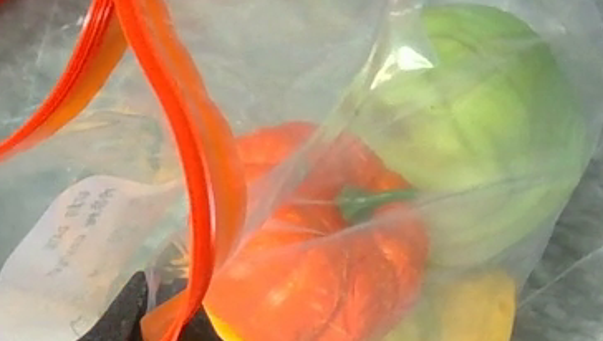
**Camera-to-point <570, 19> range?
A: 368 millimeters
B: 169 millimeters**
A

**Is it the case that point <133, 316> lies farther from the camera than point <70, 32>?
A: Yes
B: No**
B

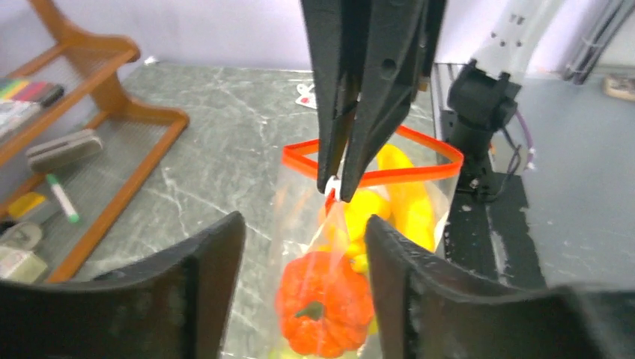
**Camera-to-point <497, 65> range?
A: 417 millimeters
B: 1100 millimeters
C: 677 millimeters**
A

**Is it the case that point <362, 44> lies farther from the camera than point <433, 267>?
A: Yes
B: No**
A

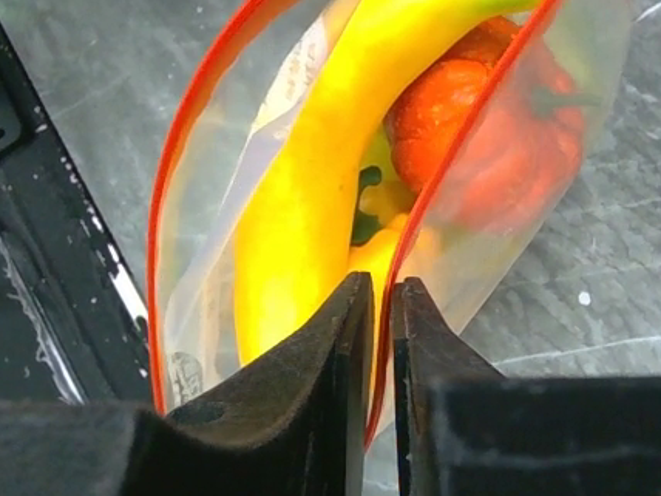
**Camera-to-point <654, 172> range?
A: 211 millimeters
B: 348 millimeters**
B

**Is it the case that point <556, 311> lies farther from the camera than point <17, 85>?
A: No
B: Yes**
A

